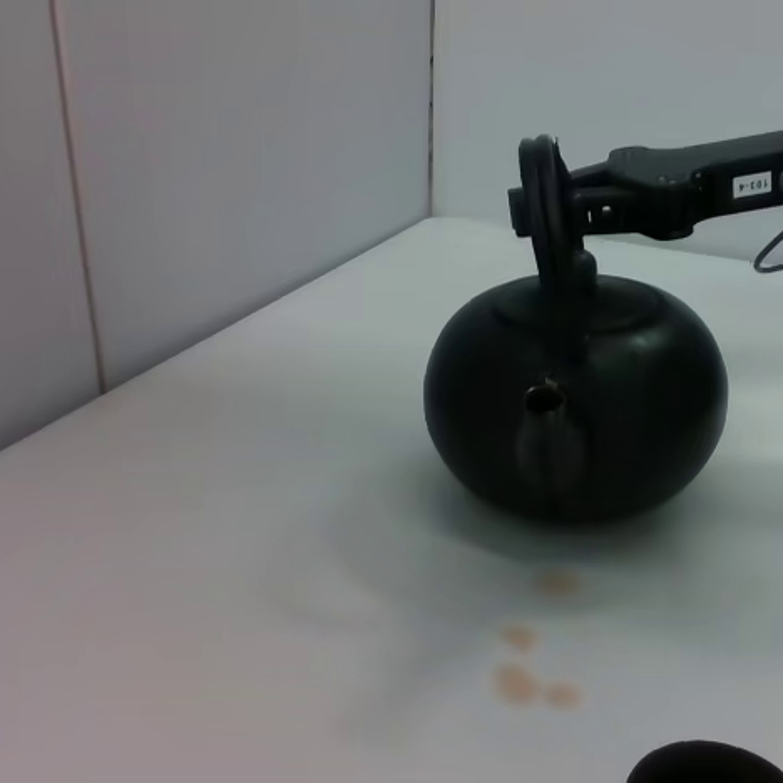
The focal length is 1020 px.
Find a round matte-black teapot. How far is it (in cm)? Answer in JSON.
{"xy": [578, 383], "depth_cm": 40.0}
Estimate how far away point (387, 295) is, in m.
0.711
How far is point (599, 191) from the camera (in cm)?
41.3
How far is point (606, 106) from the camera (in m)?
0.808
